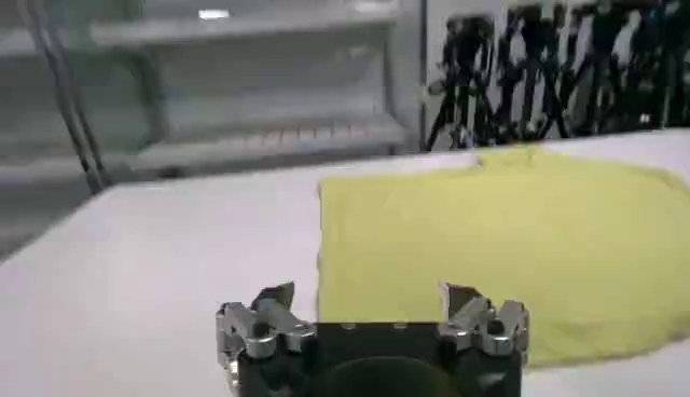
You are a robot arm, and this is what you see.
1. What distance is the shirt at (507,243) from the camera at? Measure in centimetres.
Around 40.7 cm
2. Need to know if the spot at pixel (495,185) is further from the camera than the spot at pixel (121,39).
No
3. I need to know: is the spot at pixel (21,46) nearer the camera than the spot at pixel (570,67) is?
Yes
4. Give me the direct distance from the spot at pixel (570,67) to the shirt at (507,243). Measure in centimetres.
Around 138.6 cm
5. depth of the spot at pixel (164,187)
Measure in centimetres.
Around 66.7 cm
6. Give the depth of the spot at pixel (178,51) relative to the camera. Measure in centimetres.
Around 133.2 cm
